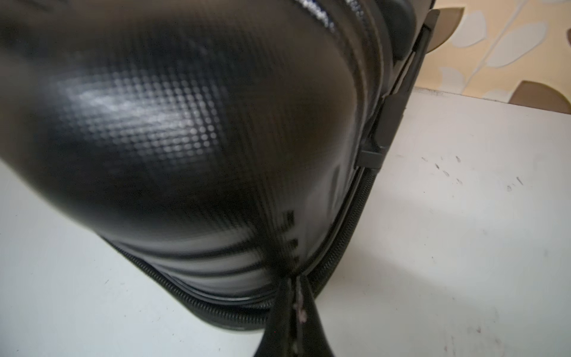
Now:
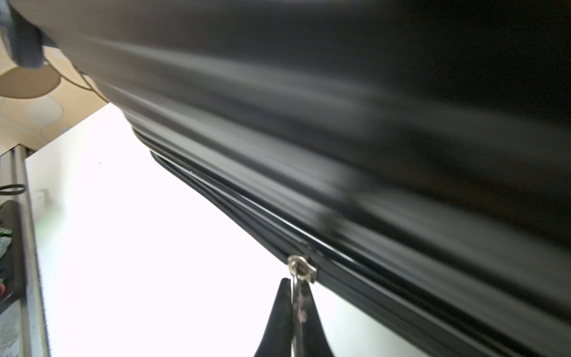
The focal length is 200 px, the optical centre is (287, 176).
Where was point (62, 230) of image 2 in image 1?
out of view
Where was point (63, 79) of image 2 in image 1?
out of view
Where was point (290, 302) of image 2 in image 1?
on the gripper
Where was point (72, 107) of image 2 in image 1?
out of view
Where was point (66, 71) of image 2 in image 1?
out of view
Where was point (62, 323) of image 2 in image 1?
out of view
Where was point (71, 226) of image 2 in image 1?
out of view
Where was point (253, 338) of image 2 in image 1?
out of view
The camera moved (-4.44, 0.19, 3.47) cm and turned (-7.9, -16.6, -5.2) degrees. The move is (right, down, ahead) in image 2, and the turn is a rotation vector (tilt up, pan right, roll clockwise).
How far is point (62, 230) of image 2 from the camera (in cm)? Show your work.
Match in image 1: out of view, so can't triangulate
Depth by eye ≈ 28.0 cm
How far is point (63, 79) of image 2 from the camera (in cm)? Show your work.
Match in image 1: out of view, so can't triangulate
Depth by eye ≈ 47.2 cm
